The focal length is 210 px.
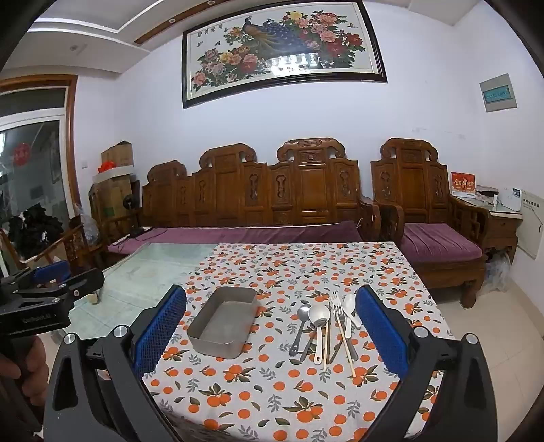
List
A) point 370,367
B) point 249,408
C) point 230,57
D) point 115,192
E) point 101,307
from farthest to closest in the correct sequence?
1. point 115,192
2. point 230,57
3. point 101,307
4. point 370,367
5. point 249,408

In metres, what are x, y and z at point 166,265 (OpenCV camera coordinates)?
(-0.463, 0.159, 0.845)

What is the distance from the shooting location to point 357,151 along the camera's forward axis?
1.415 m

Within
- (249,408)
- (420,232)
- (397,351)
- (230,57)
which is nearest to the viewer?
(397,351)

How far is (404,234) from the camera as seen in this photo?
1.080 m

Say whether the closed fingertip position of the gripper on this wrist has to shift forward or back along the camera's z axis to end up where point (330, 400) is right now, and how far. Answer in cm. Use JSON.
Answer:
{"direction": "forward", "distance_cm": 13.4}

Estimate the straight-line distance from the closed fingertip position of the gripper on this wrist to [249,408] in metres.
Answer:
0.310

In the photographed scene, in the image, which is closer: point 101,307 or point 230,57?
point 101,307

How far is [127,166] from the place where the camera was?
179.8 cm

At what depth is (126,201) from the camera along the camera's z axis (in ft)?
5.451

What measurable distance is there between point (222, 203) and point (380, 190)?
1257 millimetres

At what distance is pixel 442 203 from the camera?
1.215 meters

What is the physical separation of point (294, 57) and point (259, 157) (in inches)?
36.51

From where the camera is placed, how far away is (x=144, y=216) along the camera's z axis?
193.6cm

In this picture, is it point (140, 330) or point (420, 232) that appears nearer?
point (140, 330)

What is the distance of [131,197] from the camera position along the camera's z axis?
1.694 metres

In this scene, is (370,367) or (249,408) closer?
(249,408)

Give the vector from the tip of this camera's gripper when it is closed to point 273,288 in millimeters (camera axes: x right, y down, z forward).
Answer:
(8, 146, 504)

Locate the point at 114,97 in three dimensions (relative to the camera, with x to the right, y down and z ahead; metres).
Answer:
(-2.064, -1.738, 1.753)

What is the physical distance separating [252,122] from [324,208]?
900mm

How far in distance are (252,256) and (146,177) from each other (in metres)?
1.809

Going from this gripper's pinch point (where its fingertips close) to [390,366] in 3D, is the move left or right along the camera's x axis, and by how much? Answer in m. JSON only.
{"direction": "right", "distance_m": 0.050}

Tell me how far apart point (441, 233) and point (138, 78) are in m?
3.260

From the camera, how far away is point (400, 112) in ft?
3.985

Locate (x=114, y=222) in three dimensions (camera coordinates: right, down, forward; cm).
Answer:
(-151.7, -6.8, 161.7)

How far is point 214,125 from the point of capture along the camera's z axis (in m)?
1.623

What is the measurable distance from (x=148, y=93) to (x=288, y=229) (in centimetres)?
210.3
